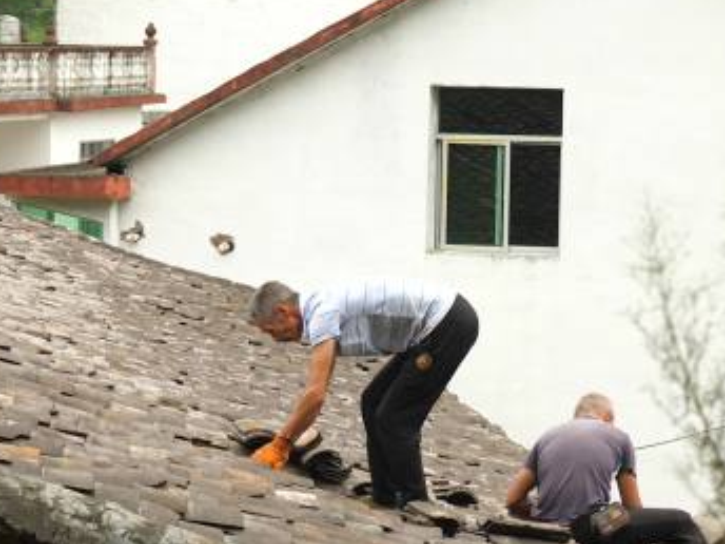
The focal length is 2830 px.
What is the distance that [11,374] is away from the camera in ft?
33.5

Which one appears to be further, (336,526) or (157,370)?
(157,370)

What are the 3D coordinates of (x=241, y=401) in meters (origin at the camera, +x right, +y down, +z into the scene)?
(-0.56, 0.60, 13.03)

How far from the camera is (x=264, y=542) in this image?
344 inches

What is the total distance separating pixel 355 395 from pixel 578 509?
3885mm

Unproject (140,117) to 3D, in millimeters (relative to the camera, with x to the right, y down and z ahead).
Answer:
(-3826, -2666, 48738)

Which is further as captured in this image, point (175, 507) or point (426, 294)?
point (426, 294)

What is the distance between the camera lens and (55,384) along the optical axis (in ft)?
34.4

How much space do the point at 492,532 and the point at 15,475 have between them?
120 inches

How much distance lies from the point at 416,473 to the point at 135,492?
250cm

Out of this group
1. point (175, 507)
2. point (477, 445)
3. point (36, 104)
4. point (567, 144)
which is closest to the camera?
point (175, 507)

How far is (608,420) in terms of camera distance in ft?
42.1

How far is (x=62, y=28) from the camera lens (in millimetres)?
51876

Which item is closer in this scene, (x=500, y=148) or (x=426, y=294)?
(x=426, y=294)

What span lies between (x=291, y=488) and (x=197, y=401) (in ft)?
6.08

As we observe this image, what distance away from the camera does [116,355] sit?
12.7 m

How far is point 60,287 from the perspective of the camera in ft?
49.0

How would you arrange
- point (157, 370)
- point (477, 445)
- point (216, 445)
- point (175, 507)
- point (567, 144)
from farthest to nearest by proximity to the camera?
point (567, 144) > point (477, 445) > point (157, 370) > point (216, 445) > point (175, 507)

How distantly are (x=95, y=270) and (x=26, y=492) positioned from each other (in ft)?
28.3

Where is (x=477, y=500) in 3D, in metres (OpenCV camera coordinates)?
(0.50, 0.99, 12.22)

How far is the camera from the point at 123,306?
611 inches

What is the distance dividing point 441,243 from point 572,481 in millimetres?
11892

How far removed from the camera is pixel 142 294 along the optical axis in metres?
16.8
